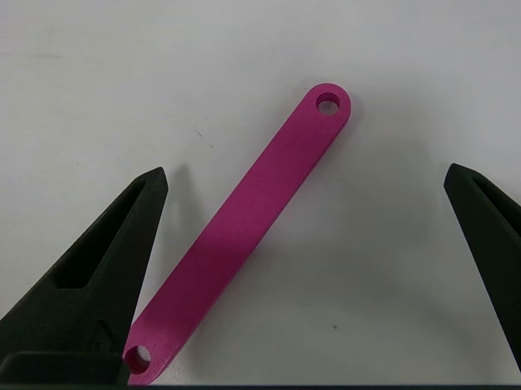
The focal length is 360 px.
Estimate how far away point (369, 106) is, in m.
0.144
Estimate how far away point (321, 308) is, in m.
0.130
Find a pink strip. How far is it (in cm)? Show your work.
Location: (224, 245)
Opposite edges: (212, 218), (253, 249)
Size in the image = √((253 − 212)² + (249 − 218)²) = 51 px
Real size ≈ 1.8 cm
Distance = focal length × real size / size in the image = 360 × 1.8 / 51 = 12.7 cm
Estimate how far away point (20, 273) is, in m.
0.138
